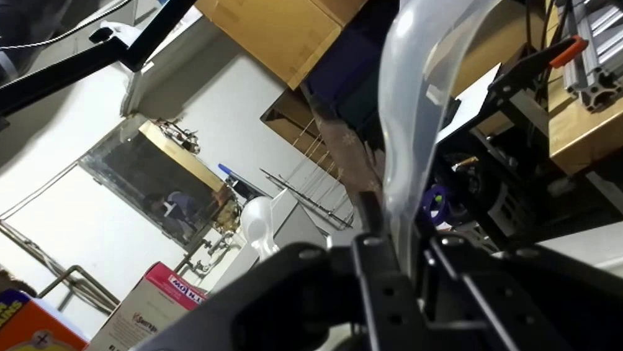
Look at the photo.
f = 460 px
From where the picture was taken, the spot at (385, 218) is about 0.148 metres away.
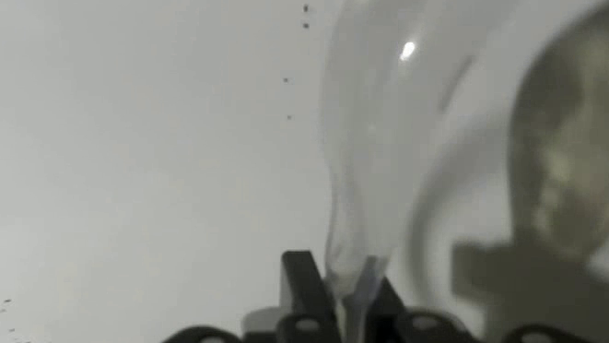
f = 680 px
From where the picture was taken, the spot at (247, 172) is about 0.229 metres away.
